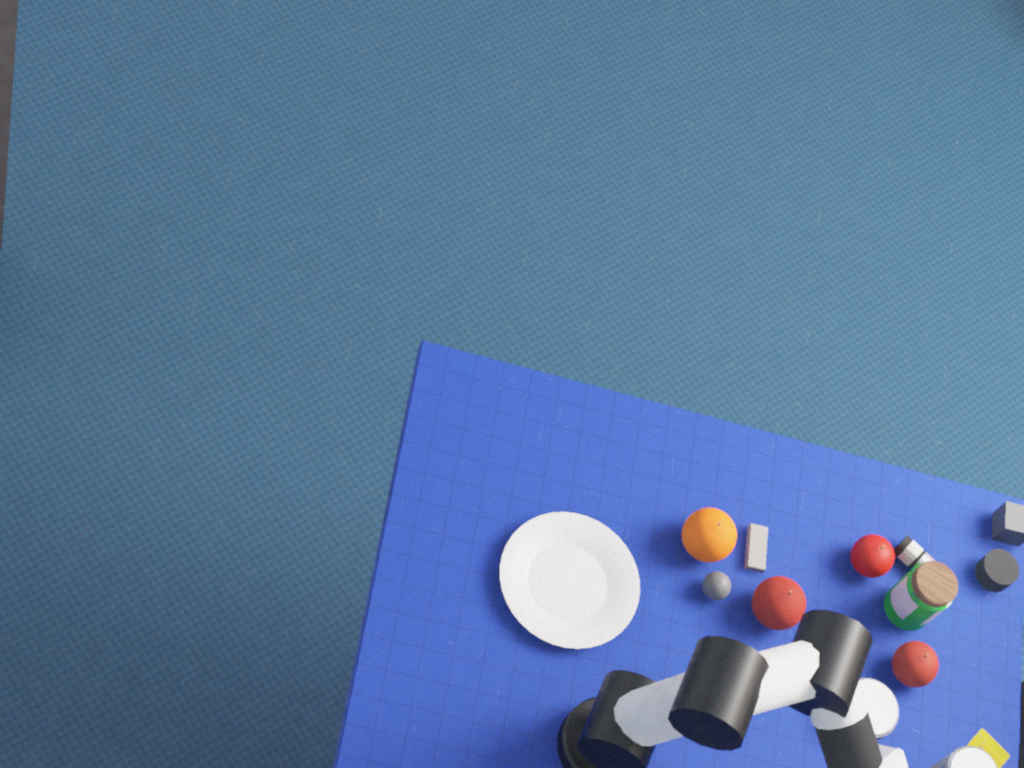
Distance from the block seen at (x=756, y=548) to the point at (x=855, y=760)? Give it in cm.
About 43 centimeters.
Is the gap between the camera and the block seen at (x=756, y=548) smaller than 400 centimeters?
yes
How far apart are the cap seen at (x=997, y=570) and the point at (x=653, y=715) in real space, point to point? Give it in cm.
The distance is about 70 centimeters.
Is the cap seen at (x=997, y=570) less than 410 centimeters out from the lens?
yes
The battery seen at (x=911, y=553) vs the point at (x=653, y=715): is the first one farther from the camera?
yes
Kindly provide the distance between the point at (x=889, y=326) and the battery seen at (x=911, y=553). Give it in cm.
Looks like 115 centimeters.
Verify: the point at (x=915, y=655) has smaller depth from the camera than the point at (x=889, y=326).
yes
